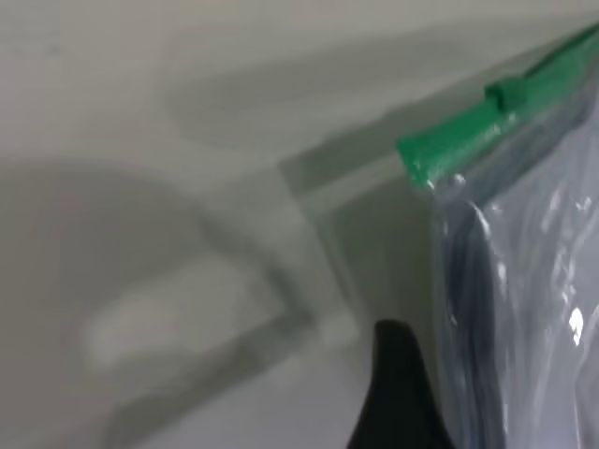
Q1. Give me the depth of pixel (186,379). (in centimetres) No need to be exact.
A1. Approximately 15 centimetres.

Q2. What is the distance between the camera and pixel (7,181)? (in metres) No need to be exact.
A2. About 0.13 metres.

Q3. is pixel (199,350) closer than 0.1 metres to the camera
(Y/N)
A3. N.

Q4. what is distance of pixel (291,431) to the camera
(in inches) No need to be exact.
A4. 6 inches.

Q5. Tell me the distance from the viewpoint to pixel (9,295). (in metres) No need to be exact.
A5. It's 0.13 metres away.

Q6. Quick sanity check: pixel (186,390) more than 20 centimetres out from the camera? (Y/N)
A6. N.

